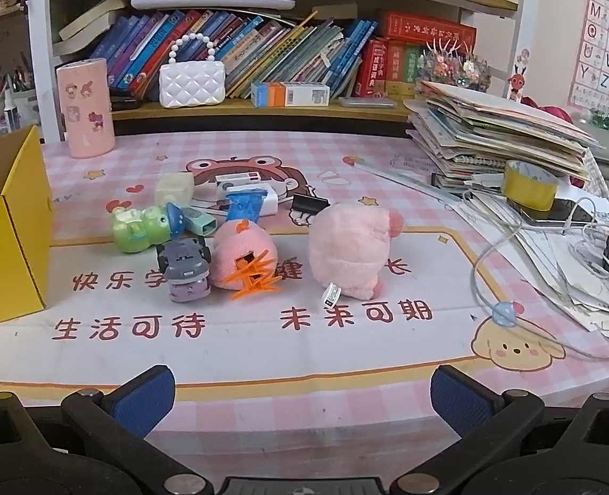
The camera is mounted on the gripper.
From the look of it, the point at (471, 97) is 58.1 centimeters from the camera.
The distance separating the point at (492, 10) and the point at (551, 203) is roughly 50.0 centimeters.
From the point at (212, 406) to the point at (471, 97) it is 59.2 centimeters.
The distance between the lens and the point at (499, 379) is 28.4 centimeters.
The point at (551, 203) has a depth from the camera of 50.5 centimeters.
Comparing how far the point at (318, 258) and the point at (492, 10) are from the camera, the farther is the point at (492, 10).
The camera sees the point at (212, 406) at a depth of 25.1 centimeters.
